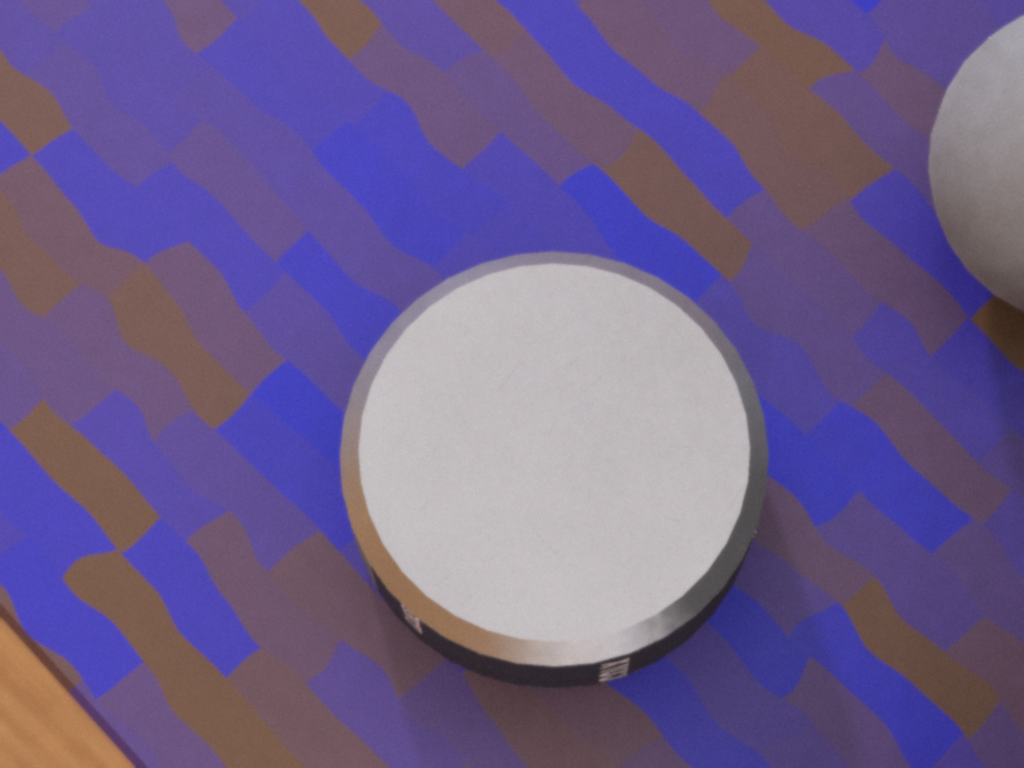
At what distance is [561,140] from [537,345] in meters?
0.068

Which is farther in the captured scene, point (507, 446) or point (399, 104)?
point (399, 104)

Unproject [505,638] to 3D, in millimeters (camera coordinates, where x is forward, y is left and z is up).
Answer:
(471, 1, -49)

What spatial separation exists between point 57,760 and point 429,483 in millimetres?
689

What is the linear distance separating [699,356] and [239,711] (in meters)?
0.119

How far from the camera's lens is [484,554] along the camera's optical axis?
0.475 metres

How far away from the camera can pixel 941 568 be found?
509mm

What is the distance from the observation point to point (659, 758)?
49.9cm

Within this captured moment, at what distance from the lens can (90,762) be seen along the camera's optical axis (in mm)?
1122

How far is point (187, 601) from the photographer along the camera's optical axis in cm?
50.9

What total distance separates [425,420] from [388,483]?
0.048 feet

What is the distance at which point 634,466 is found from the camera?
0.480 meters

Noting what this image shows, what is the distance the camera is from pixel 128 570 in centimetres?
51.1

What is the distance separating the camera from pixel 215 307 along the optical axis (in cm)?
52.7

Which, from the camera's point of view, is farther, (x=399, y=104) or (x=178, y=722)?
(x=399, y=104)

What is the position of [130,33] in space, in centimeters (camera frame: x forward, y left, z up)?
(54.6, 8.5, 7.8)

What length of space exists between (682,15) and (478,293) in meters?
0.096

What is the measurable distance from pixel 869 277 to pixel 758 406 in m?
0.057

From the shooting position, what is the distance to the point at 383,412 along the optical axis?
1.587 ft

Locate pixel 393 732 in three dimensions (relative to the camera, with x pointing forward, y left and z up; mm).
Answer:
(501, 24, -71)
